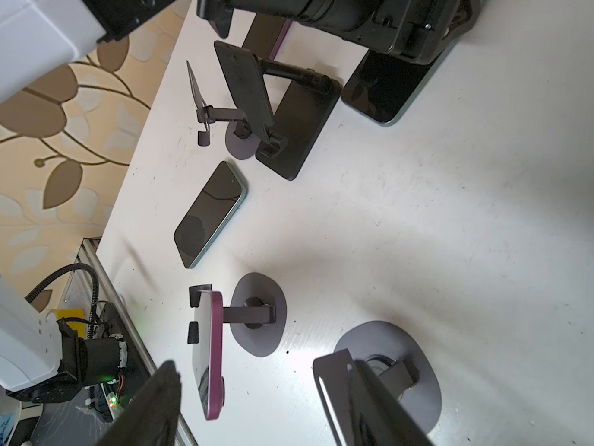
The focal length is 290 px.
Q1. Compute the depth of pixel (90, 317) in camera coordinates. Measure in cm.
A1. 50.8

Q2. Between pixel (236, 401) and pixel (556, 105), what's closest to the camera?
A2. pixel (556, 105)

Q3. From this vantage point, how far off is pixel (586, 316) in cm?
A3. 20.5

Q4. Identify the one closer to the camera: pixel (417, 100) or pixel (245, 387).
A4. pixel (417, 100)

